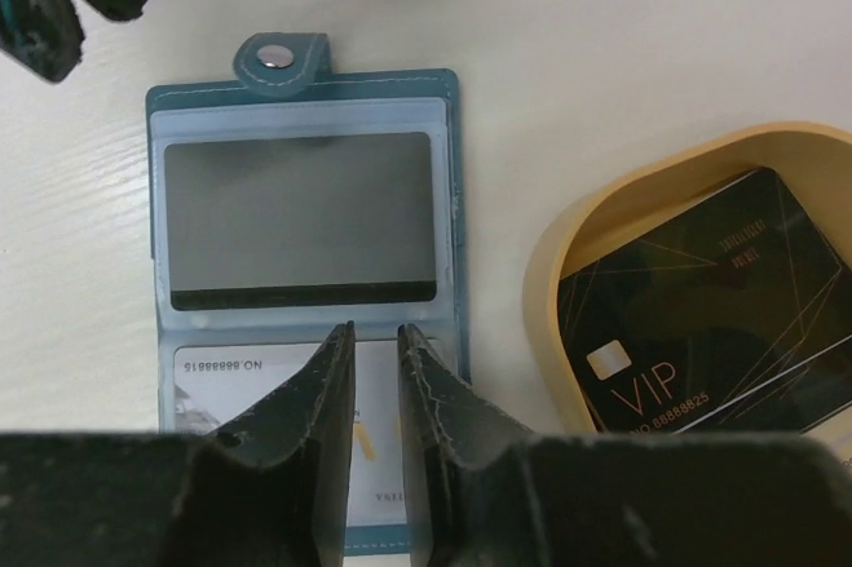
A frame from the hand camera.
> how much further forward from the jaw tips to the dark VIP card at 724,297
around 17mm
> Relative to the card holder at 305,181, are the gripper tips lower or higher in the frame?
lower
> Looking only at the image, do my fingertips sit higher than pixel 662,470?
yes
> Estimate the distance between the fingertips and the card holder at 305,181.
around 64mm
